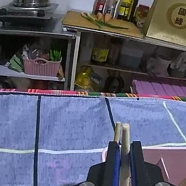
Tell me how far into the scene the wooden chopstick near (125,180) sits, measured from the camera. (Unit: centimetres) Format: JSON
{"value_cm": 11}
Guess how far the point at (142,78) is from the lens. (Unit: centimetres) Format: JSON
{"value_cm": 150}
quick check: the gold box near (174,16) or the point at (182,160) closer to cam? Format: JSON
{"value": "point at (182,160)"}
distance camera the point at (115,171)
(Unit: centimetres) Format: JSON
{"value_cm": 9}
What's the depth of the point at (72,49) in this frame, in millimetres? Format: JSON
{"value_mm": 1069}
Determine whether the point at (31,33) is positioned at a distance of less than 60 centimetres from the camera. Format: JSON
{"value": false}
